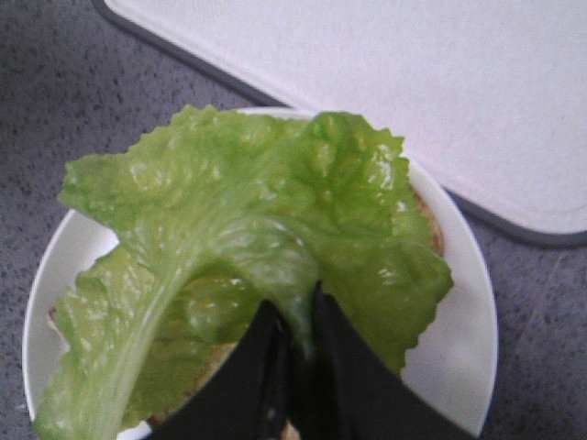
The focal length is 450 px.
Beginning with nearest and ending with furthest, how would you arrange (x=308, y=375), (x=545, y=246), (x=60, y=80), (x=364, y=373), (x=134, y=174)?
1. (x=364, y=373)
2. (x=308, y=375)
3. (x=134, y=174)
4. (x=545, y=246)
5. (x=60, y=80)

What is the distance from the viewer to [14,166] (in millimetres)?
236

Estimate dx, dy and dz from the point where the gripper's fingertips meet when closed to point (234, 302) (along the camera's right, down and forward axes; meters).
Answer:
(-0.018, -0.006, 0.007)

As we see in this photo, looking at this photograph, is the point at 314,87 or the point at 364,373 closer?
the point at 364,373

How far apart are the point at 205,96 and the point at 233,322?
154 millimetres

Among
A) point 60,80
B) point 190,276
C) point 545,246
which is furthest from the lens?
point 60,80

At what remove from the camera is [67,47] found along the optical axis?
10.32 inches

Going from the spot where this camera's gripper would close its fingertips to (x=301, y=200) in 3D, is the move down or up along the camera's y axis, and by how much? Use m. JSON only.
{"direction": "up", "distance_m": 0.035}

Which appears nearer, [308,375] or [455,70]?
[308,375]

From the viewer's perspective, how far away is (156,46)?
0.253m

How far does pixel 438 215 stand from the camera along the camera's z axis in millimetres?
190

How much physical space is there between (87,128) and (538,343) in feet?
0.782

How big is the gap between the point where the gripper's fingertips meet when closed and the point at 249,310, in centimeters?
1.7

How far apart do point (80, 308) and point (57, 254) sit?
0.227 ft

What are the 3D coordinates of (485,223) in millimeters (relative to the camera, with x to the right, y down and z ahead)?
(88, 6, 205)

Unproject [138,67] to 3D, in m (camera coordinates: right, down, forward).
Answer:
(-0.085, -0.079, 0.254)

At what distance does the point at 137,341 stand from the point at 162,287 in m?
0.016

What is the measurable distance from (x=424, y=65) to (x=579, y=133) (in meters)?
0.080

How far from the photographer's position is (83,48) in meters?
0.261

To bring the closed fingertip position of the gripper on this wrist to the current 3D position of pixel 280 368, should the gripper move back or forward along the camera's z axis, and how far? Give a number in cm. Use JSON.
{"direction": "back", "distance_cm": 2.8}

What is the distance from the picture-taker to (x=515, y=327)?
192 mm

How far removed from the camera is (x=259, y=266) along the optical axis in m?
0.120

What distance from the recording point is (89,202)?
143 mm

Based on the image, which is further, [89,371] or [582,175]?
[582,175]

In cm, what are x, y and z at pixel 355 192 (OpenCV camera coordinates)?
(2.1, -0.6, 14.9)

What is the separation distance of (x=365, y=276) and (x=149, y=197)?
72 mm

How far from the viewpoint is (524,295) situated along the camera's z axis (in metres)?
0.197
